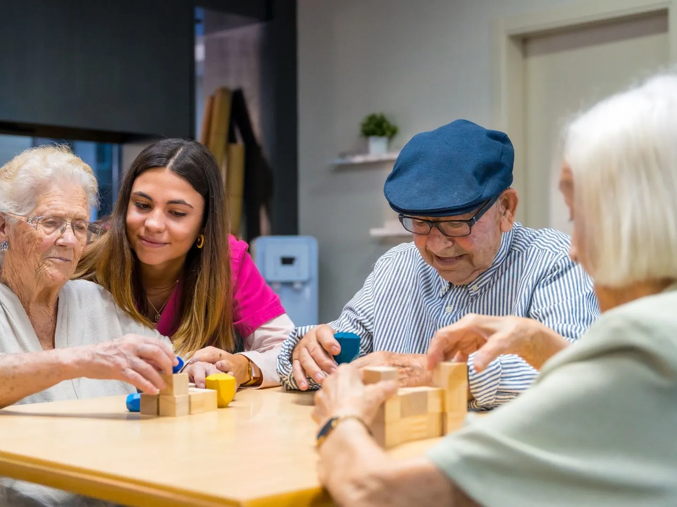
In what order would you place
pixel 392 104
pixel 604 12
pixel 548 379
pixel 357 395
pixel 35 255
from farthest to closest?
pixel 392 104, pixel 604 12, pixel 35 255, pixel 357 395, pixel 548 379

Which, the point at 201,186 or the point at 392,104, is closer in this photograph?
the point at 201,186

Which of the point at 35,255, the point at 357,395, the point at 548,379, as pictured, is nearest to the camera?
the point at 548,379

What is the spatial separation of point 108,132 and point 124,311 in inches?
115

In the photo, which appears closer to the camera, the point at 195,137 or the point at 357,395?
the point at 357,395

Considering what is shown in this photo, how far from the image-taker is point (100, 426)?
1540mm

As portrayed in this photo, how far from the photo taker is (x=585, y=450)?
0.98 meters

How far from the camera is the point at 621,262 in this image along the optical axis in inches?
41.5

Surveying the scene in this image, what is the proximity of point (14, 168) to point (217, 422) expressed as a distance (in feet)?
3.05

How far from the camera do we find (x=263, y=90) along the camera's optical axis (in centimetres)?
576

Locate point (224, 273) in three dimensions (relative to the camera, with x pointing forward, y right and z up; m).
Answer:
(2.59, -0.35, -0.06)

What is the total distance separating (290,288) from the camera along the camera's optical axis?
5.39m

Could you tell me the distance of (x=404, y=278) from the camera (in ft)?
7.64

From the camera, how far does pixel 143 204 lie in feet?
8.35

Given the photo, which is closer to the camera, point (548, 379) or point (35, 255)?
point (548, 379)

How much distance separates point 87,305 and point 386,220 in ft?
10.9

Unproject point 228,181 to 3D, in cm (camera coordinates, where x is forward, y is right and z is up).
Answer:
(564, -74, 48)

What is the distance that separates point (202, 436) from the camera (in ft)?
4.75

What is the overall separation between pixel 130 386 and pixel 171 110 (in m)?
3.16

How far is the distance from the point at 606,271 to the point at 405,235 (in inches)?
160

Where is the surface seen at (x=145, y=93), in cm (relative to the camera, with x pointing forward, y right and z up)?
(492, -113, 94)

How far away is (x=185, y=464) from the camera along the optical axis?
120cm

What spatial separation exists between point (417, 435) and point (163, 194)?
1381 millimetres
